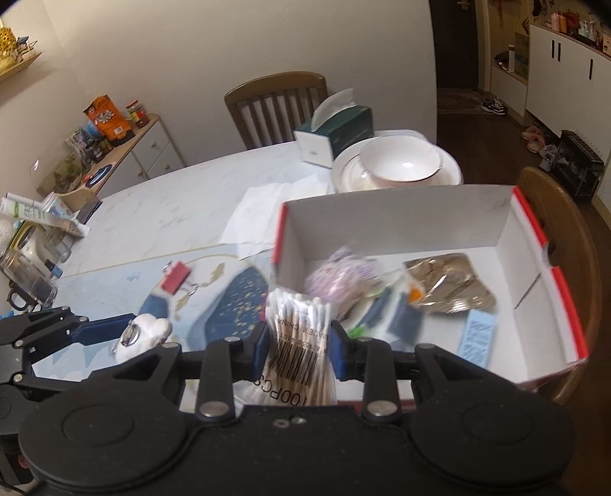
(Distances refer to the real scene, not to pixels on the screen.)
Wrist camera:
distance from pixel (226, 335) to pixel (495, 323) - 33.5 cm
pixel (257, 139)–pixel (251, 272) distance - 103.1 cm
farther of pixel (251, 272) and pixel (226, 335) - Pixel (251, 272)
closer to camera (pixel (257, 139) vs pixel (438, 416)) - Pixel (438, 416)
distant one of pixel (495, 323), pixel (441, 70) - Pixel (441, 70)
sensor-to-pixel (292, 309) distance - 14.1 cm
